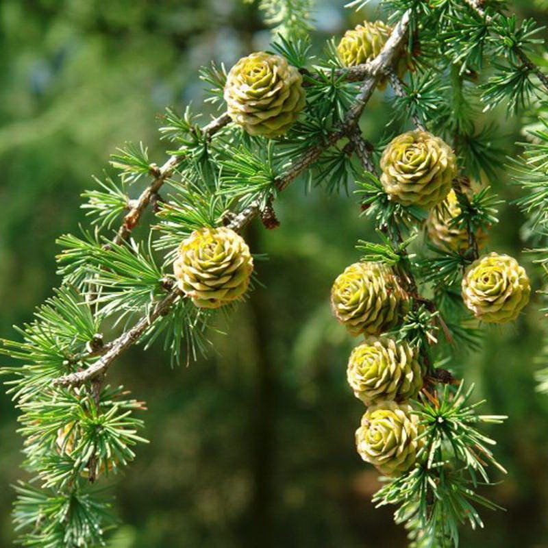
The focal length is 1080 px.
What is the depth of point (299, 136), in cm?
33.0
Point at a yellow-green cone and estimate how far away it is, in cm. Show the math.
Position in the image: (264, 94)
Edge pixels: (250, 55), (279, 135)
Size in the image = √((279 - 250)² + (135 - 55)²) = 85 px
Actual size ≈ 2.5 cm
Depth = focal length · actual size / size in the image = 1080 · 2.5 / 85 = 31.8 cm
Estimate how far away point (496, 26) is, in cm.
31.9
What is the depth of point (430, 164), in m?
0.307
